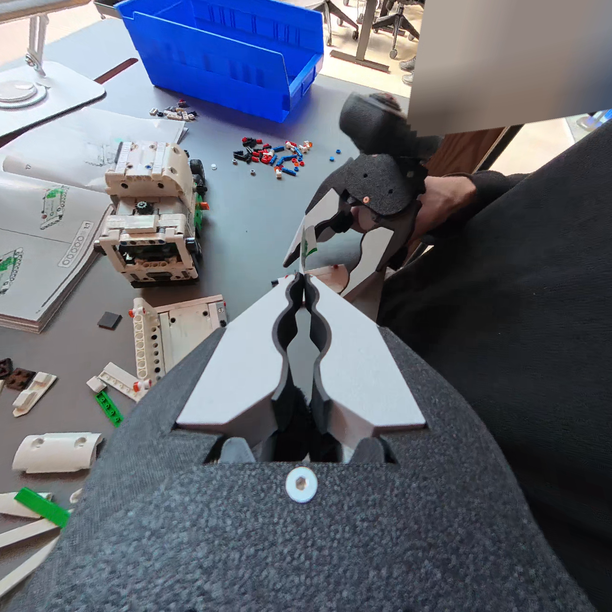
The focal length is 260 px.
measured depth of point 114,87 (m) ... 0.47
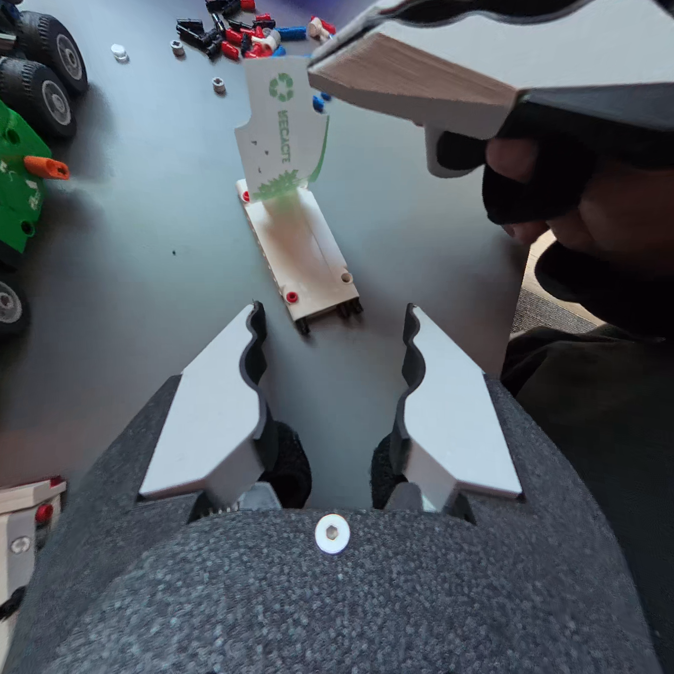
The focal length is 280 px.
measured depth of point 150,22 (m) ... 0.19
